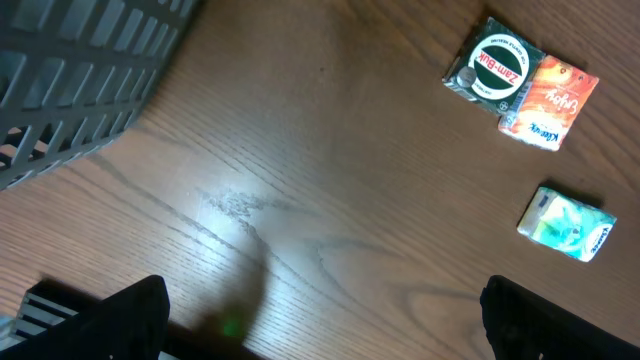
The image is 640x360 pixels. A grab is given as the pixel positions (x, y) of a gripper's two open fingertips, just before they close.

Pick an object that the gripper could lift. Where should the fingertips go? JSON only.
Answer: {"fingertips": [[539, 250], [576, 189]]}

